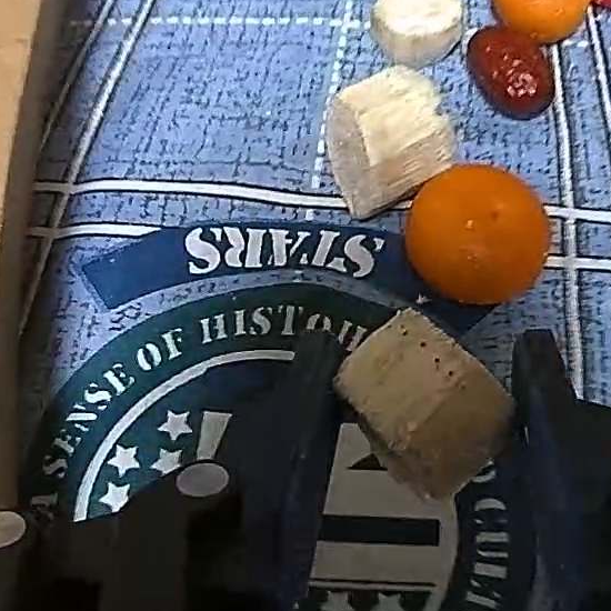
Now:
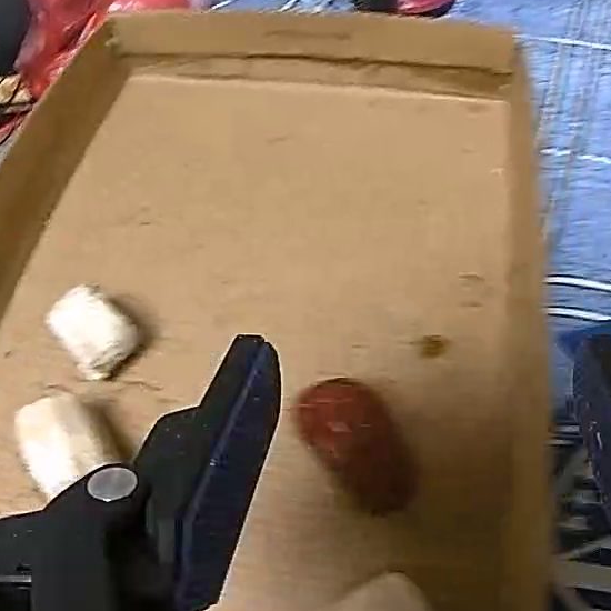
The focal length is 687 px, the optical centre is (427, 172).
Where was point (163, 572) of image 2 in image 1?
on the gripper
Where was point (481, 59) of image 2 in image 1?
out of view
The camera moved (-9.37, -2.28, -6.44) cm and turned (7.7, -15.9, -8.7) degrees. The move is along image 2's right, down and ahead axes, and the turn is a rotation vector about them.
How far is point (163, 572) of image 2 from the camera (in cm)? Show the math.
In image 1: it moves with the camera, so can't triangulate
Estimated depth ≈ 6.5 cm
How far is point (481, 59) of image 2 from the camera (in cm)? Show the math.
In image 1: out of view, so can't triangulate
Estimated depth ≈ 31.0 cm
